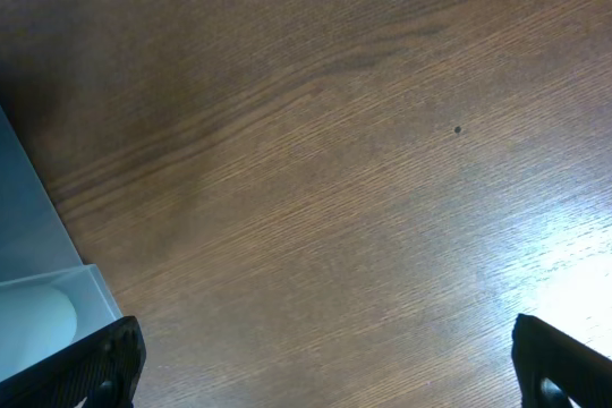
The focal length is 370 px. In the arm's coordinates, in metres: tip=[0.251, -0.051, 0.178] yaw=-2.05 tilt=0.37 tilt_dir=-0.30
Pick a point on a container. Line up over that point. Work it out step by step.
Container: at (36, 300)
Going straight down, the gripper lands at: (338, 233)
Error right in the picture: about -0.214 m
Error up in the picture: about -0.047 m
Picture right, in the arm's axes = (cos(yaw), sin(yaw)) = (cos(-2.05), sin(-2.05)) = (-0.461, -0.887)
Picture up, in the arm's axes = (-sin(yaw), cos(yaw)) = (0.887, -0.461)
Move = error right * picture right + error up * picture up = -0.214 * (-0.461, -0.887) + (-0.047) * (0.887, -0.461) = (0.057, 0.211) m
Goal = tip + move = (0.251, -0.051) + (0.057, 0.211) = (0.308, 0.160) m
Distance to move = sqrt(0.057^2 + 0.211^2) = 0.219 m
Already lined up (within 0.02 m)? 0.219 >= 0.02, so no
